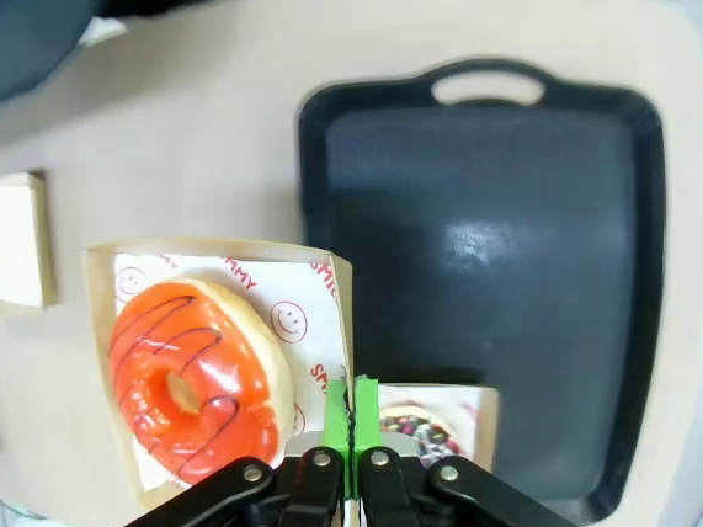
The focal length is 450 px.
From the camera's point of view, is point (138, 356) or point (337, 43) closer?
point (138, 356)

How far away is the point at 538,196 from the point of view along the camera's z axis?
32.2 centimetres

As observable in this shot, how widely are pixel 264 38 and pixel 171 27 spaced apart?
0.306 feet

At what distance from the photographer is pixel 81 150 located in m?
0.368

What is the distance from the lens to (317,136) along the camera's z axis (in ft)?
1.075

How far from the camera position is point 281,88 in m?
0.340

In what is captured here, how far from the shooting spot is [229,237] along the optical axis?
1.186 feet

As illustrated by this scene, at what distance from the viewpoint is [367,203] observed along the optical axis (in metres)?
0.339

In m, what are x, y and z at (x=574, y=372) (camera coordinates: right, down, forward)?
(0.189, 0.090, 0.337)

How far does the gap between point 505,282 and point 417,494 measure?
267mm

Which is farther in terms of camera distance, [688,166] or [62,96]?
[62,96]

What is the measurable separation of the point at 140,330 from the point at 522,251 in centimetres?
27.7

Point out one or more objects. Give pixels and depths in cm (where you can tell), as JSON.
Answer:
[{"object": "empty paper-lined box", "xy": [10, 241], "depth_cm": 39.4}, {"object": "red donut", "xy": [196, 379], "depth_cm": 15.5}, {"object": "boxed sprinkled donut", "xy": [422, 430]}, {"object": "paper-lined cardboard box", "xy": [319, 303], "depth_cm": 15.7}]

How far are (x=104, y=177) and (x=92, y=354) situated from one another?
180 mm

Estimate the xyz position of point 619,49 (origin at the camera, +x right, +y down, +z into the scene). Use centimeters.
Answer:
(22.7, -18.4, 30.0)

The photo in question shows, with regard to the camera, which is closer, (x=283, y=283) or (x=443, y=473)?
(x=443, y=473)

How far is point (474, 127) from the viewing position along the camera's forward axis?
0.321 meters

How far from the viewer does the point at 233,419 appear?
15.3cm
